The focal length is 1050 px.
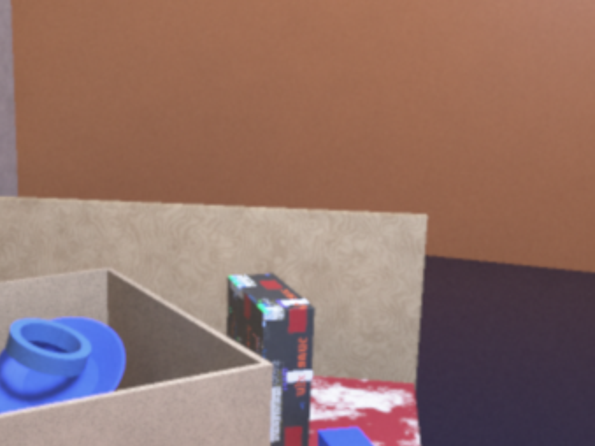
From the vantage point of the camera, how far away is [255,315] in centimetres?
132.6

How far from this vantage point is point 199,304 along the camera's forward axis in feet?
5.81

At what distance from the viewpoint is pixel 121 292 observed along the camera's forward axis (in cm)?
134.7

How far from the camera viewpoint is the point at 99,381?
1210mm

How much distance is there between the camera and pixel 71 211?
174.8cm

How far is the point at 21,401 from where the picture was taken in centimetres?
120.0
